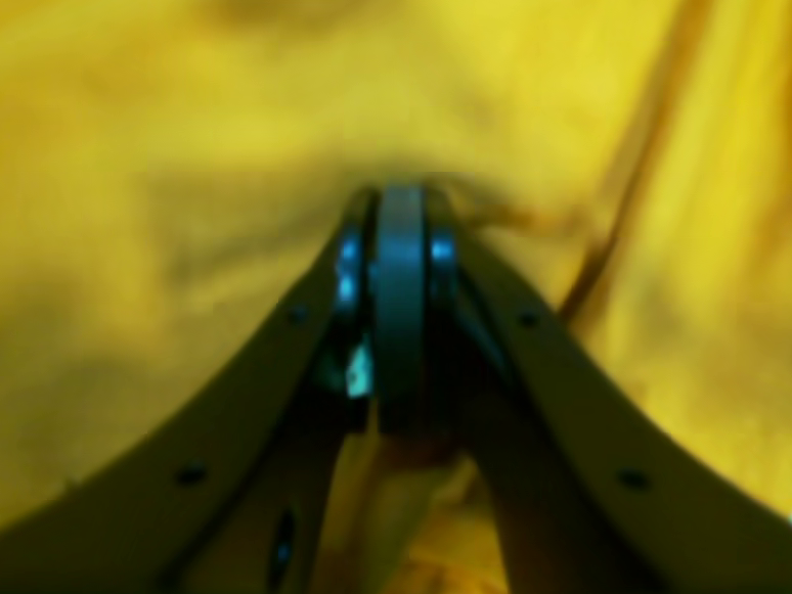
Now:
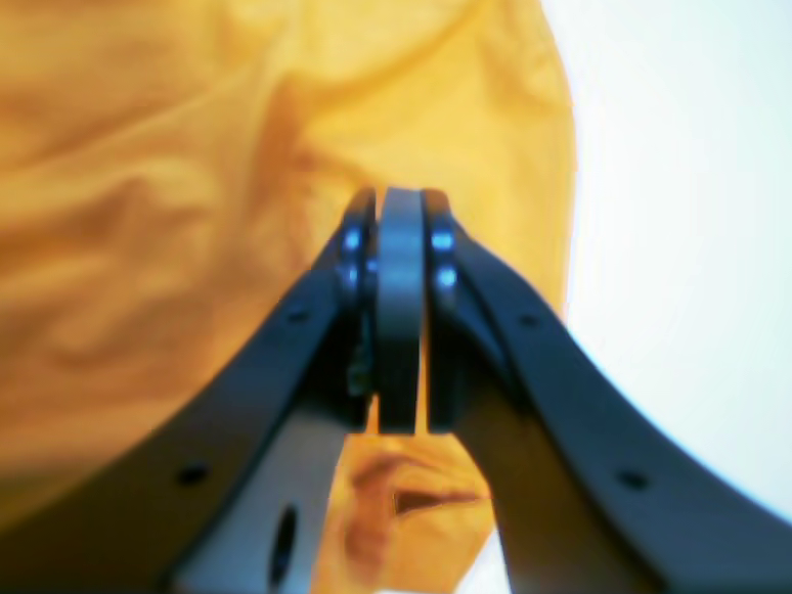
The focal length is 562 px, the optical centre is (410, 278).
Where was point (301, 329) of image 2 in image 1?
on the gripper
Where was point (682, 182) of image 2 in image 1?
out of view
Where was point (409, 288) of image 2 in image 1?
moved
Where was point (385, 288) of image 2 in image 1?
moved
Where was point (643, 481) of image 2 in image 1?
on the gripper
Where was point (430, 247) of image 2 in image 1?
on the gripper
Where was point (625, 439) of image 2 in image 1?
on the gripper
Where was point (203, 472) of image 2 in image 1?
on the gripper
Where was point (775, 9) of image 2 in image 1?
out of view
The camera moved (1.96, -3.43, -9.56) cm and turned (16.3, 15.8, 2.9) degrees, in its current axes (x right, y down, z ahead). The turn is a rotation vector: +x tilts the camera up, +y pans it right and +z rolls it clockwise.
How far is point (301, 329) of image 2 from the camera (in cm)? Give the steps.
Match in image 1: it moves with the camera, so can't triangulate
Estimated depth ≈ 8.2 cm
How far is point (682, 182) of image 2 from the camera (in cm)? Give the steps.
Match in image 1: out of view, so can't triangulate
Estimated depth ≈ 24.2 cm
